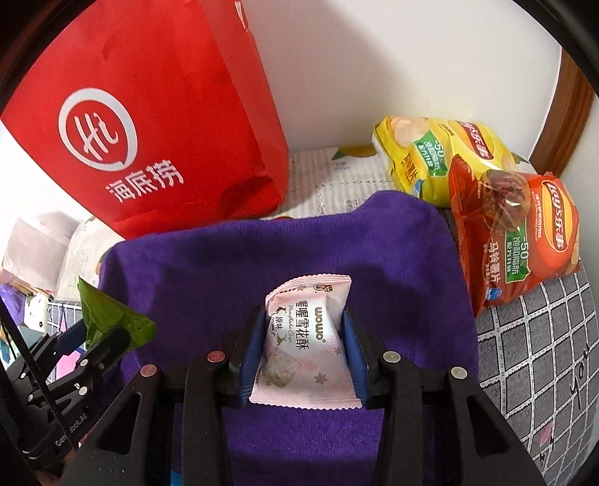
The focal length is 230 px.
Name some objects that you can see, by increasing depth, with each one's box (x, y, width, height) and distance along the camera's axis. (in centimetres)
- yellow chip bag: [373, 117, 144, 91], 16.5 cm
- purple towel: [101, 191, 377, 295], 19.1 cm

